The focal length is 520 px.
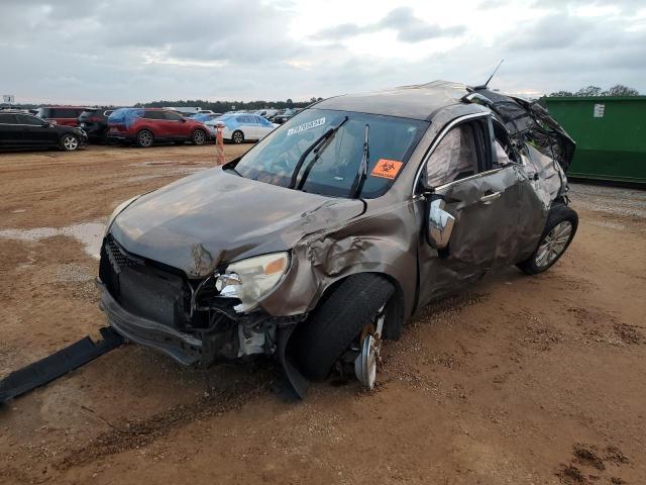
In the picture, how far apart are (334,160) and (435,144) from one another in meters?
0.76

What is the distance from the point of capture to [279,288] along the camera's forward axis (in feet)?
9.27

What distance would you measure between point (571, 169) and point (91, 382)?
12.1 m

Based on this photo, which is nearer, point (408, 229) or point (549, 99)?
point (408, 229)

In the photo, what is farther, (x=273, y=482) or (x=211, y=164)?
(x=211, y=164)

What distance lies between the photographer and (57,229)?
717cm

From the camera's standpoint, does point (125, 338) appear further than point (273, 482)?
Yes

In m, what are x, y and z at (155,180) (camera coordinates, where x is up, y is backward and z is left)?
(1.37, -11.53, 3.68)

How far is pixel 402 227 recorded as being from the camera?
3500 millimetres

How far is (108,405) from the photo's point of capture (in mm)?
3201

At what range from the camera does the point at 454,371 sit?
3.72 meters

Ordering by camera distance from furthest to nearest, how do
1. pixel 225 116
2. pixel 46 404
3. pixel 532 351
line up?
1. pixel 225 116
2. pixel 532 351
3. pixel 46 404

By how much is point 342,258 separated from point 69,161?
564 inches

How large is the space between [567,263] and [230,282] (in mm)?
4912

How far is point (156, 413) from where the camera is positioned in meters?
3.14

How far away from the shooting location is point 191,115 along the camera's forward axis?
30.0 meters

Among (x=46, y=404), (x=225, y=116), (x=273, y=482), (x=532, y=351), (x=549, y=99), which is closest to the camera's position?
(x=273, y=482)

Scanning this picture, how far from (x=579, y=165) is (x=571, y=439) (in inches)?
424

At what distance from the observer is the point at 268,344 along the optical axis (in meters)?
2.99

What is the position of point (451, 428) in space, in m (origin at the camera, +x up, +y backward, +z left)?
(-1.10, -3.09, -0.76)

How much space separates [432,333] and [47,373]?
2815 mm

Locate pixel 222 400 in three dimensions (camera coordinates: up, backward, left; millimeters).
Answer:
(-991, -3281, 630)

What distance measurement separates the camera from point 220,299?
2.88m
